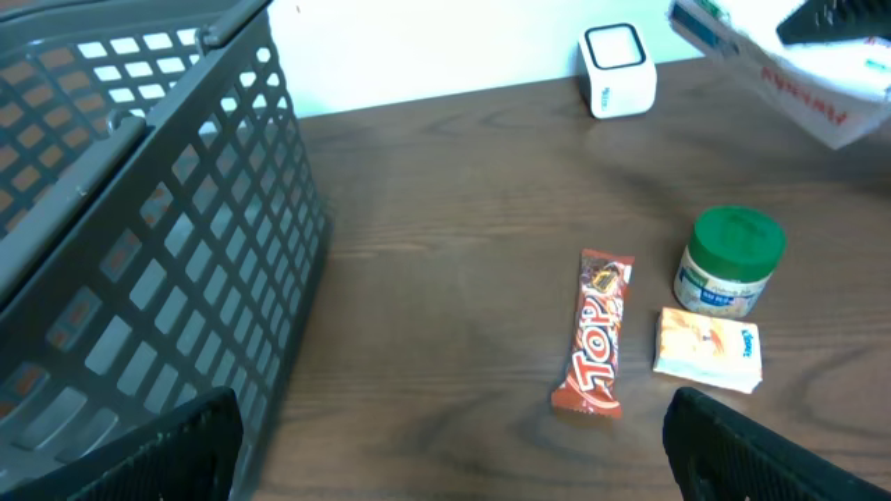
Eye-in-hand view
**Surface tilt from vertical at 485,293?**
90°

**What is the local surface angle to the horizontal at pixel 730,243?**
4°

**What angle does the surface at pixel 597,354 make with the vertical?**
77°

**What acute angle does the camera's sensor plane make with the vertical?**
47°

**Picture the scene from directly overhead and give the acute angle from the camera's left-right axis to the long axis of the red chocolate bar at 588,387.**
72°

